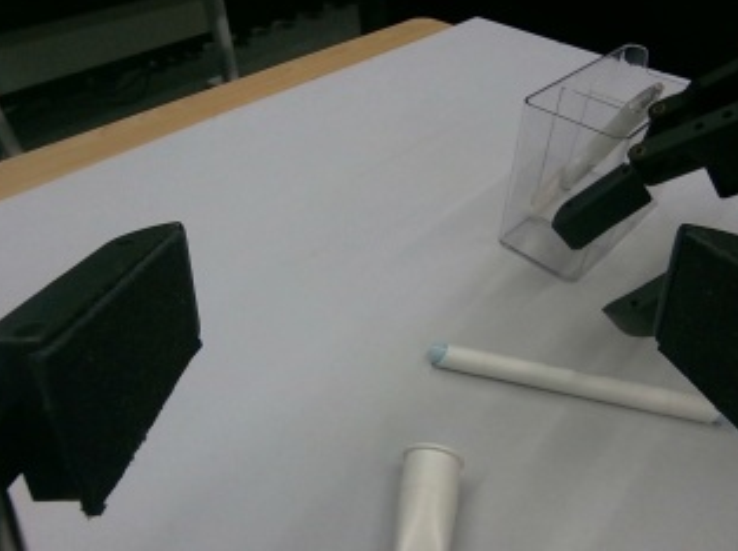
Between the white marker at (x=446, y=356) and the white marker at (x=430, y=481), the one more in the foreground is the white marker at (x=430, y=481).
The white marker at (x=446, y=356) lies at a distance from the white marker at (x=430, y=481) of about 3 in.
